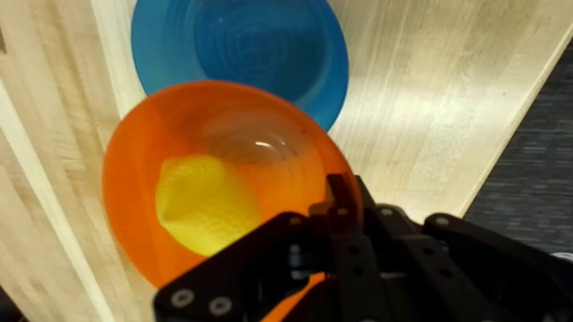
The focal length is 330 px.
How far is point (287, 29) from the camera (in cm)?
20.4
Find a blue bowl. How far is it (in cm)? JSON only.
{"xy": [265, 44], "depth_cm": 21.2}
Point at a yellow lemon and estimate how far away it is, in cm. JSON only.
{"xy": [207, 180], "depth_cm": 18.8}
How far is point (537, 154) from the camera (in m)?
1.29
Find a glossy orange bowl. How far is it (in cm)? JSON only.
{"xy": [221, 159], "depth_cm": 19.2}
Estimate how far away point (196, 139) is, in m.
0.19
